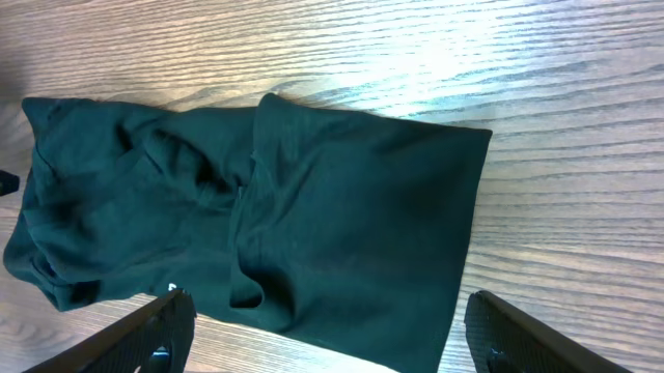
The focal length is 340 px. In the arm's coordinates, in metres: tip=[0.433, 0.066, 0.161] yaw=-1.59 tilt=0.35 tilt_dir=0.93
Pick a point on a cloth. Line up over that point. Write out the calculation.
Cloth: at (280, 206)
Going straight down, the gripper lands at: (390, 191)
Offset right in the image ≈ -0.079 m
Offset up in the image ≈ -0.017 m
Image right, in the arm's axes = (cos(yaw), sin(yaw)) = (cos(-1.59), sin(-1.59)) = (-0.019, -1.000)
Image up, in the arm's axes = (-sin(yaw), cos(yaw)) = (1.000, -0.019)
Move = offset right × image right + offset up × image up = -0.079 × (-0.019, -1.000) + (-0.017) × (1.000, -0.019) = (-0.015, 0.079) m
New position = tip + move = (0.433, 0.066) + (-0.015, 0.079) = (0.418, 0.145) m
Length of the move = √((-0.015)² + 0.079²) = 0.080 m
Already lined up (within 0.02 m)? 0.080 ≥ 0.02, so no
